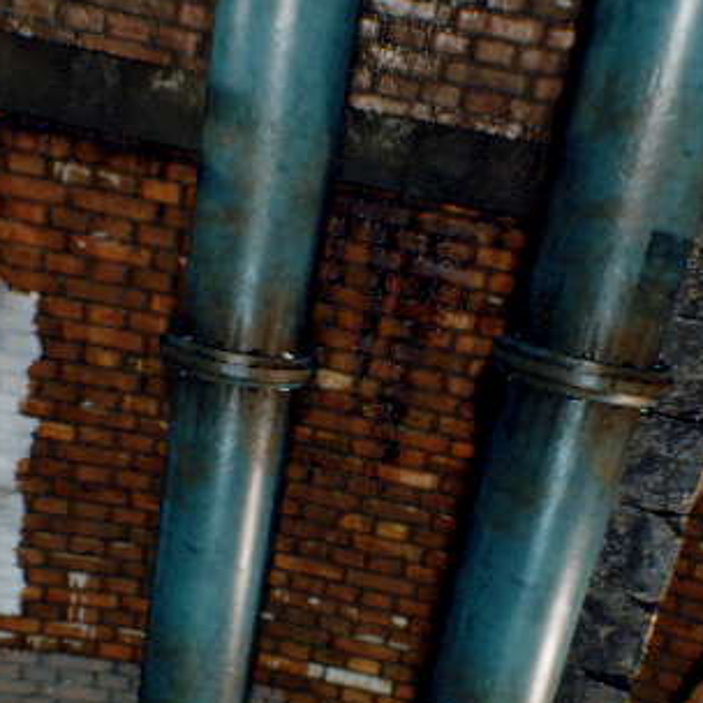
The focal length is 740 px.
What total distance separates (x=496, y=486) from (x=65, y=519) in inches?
80.2

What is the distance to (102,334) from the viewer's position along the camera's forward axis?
10.9 feet

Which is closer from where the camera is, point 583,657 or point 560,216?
point 560,216

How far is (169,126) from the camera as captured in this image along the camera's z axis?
121 inches

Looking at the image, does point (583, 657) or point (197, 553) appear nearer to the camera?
point (197, 553)

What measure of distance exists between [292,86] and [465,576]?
1871mm

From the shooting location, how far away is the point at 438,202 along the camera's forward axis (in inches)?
120

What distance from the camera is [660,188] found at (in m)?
2.40

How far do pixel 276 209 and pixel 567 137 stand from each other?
3.36ft

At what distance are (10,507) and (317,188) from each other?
6.79 ft

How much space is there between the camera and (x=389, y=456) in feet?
10.9

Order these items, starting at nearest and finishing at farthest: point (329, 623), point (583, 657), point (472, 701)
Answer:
point (472, 701) < point (583, 657) < point (329, 623)

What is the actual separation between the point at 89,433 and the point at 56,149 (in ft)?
3.91

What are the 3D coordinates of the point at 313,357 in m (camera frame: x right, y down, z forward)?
(-0.14, 0.04, 2.88)

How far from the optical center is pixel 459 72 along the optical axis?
3.07 metres

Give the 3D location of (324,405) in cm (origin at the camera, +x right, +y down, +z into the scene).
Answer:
(-11, 27, 333)

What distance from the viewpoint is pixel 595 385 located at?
2431mm

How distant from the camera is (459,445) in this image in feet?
10.7

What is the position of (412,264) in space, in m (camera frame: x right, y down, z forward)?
(0.27, -0.34, 3.20)

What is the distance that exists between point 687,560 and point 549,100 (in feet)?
6.52

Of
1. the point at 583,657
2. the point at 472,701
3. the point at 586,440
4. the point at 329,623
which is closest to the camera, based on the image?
the point at 586,440

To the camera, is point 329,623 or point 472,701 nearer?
point 472,701

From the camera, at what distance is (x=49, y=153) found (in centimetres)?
318
